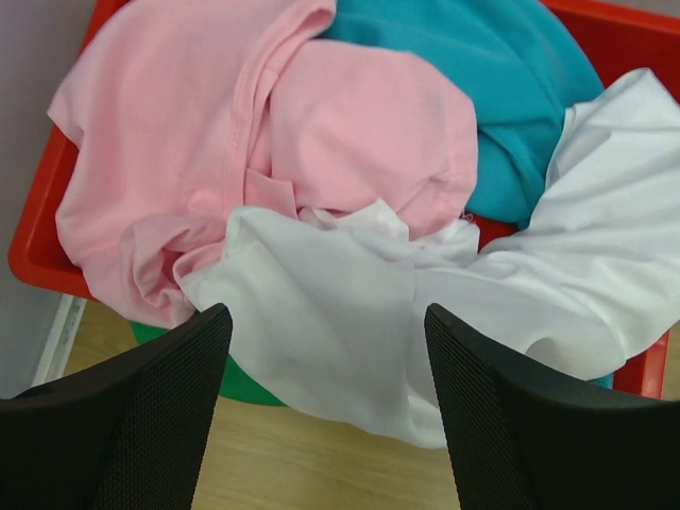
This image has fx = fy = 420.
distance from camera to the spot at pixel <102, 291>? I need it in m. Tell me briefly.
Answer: 0.249 meters from the camera.
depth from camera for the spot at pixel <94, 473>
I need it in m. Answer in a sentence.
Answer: Its depth is about 0.070 meters.
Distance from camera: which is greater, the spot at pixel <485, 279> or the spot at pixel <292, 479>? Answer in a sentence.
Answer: The spot at pixel <292, 479>, it's more distant.
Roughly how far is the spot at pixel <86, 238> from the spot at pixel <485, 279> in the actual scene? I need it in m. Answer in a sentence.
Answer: The distance is about 0.260 meters.
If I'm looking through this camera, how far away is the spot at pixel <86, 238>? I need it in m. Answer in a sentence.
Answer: The spot at pixel <86, 238> sits about 0.283 meters away.
